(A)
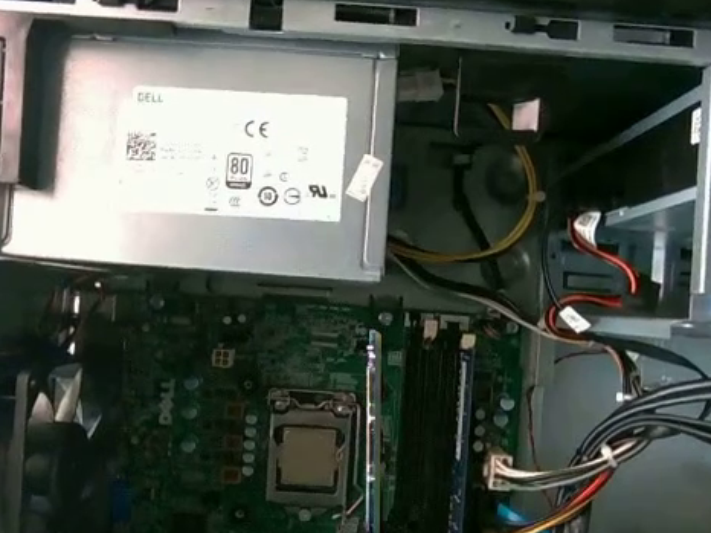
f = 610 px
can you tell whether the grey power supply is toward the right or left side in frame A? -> Left
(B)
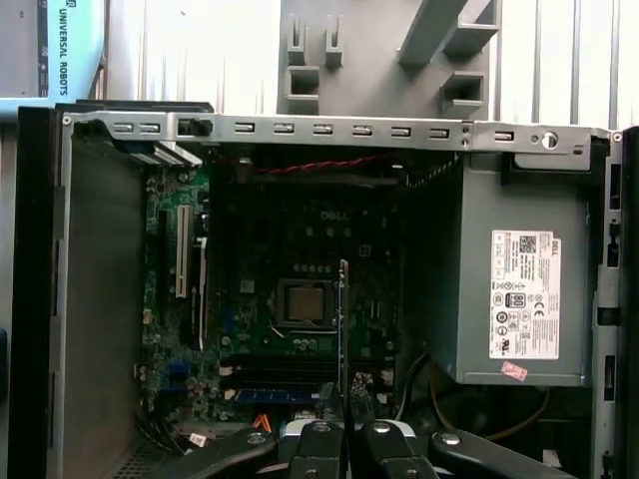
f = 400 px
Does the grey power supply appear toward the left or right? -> Right
